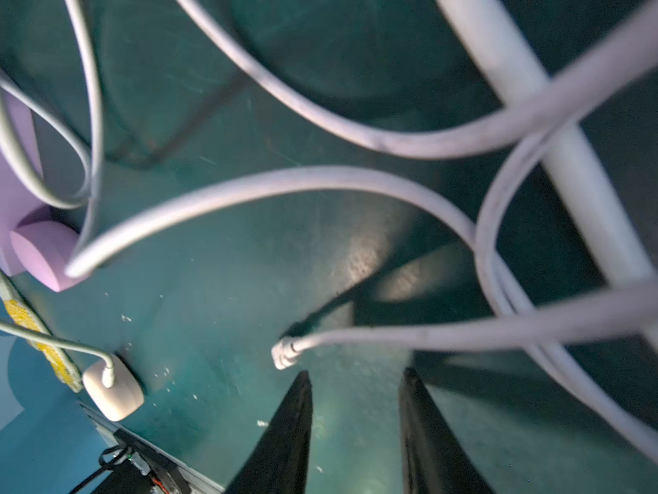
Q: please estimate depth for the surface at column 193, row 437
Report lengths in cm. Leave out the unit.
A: 28.5
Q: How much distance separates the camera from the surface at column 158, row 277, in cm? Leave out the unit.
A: 18.1
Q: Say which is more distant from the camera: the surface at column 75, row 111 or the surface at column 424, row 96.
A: surface at column 75, row 111
